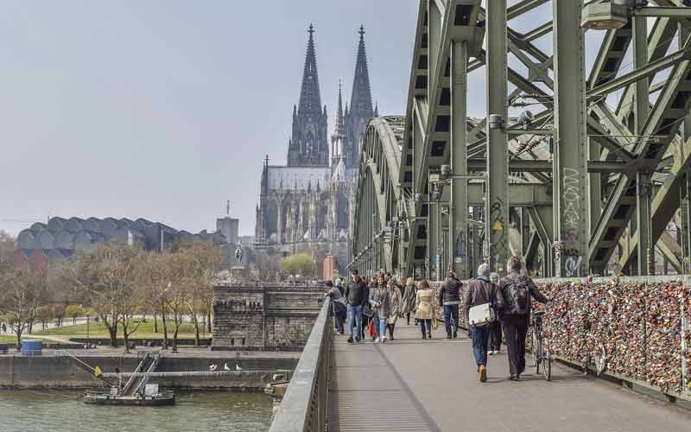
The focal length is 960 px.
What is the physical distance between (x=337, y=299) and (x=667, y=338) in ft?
51.8

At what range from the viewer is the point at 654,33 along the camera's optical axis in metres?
22.4

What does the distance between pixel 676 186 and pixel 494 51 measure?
5423 mm

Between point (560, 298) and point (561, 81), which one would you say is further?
point (561, 81)

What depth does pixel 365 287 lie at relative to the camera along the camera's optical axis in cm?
2145

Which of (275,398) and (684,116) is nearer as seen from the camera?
(684,116)

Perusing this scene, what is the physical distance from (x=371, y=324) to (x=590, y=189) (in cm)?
647

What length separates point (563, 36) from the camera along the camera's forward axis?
1566 cm

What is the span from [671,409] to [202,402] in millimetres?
51233

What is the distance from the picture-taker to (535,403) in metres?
10.1

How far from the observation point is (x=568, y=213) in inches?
607

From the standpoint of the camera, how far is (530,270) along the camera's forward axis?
124 feet

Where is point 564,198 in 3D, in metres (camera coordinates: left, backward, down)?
(-3.50, -15.39, -0.28)

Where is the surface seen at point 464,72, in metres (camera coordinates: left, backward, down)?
(-3.08, -25.02, -3.73)

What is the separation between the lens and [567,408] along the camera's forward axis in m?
9.62

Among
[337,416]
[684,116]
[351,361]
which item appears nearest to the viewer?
[337,416]

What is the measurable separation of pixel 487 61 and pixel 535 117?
6286 millimetres

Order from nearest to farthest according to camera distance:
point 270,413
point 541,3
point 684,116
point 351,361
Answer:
1. point 351,361
2. point 684,116
3. point 541,3
4. point 270,413

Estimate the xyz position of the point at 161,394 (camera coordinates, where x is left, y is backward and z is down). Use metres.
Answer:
(11.00, -57.75, 10.69)

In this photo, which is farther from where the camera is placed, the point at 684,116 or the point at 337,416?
the point at 684,116

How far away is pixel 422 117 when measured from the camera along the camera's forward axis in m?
32.0

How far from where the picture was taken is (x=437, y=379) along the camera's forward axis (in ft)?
40.7

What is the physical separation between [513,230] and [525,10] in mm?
9913
